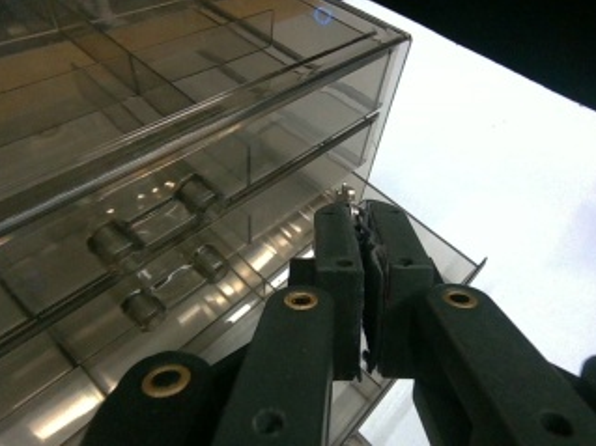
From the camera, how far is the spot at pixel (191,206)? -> Looks like 4.4 in.
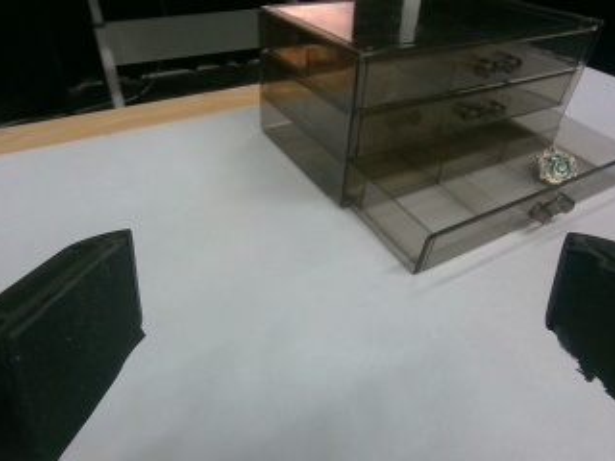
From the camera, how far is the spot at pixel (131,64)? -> Looks like 68.6 in.
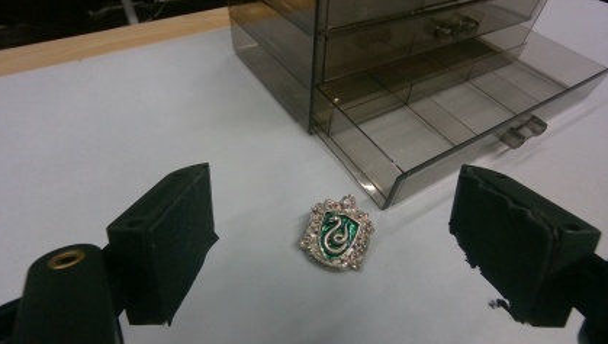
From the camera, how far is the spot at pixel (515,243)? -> Looks like 2.7 in.
